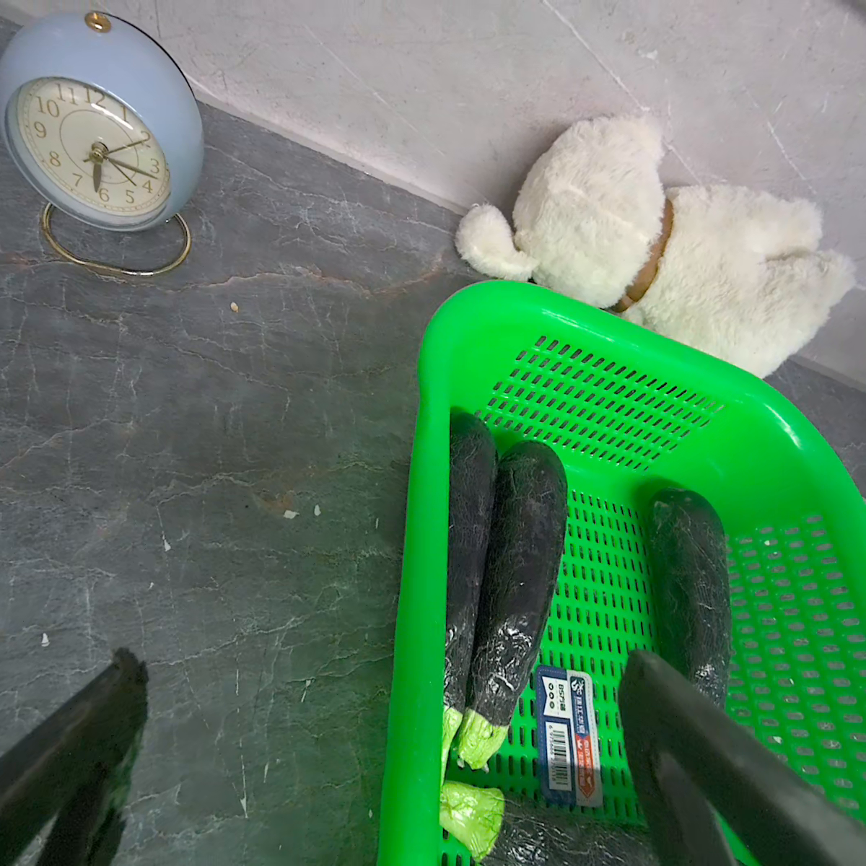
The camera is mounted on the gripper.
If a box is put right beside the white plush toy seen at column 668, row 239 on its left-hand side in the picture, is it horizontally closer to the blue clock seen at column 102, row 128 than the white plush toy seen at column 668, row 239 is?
yes
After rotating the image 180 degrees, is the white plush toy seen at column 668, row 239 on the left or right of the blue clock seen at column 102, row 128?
left
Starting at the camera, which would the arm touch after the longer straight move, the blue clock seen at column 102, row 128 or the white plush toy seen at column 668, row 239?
the white plush toy
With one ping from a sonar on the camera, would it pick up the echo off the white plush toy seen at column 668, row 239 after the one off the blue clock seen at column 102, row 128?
yes
